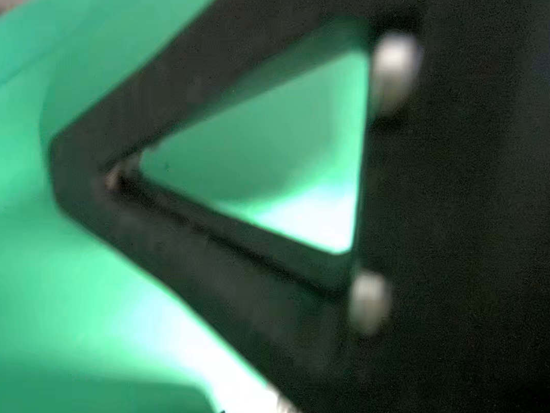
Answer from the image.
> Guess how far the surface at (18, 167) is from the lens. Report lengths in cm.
~6.4 centimeters.
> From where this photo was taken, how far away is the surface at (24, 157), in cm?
~6.5 centimeters.
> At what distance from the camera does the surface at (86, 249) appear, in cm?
~7.2 centimeters.
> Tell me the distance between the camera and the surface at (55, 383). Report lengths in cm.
~6.7 centimeters.
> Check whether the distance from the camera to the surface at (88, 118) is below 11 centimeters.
Yes.
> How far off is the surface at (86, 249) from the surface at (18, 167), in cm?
~2.1 centimeters.
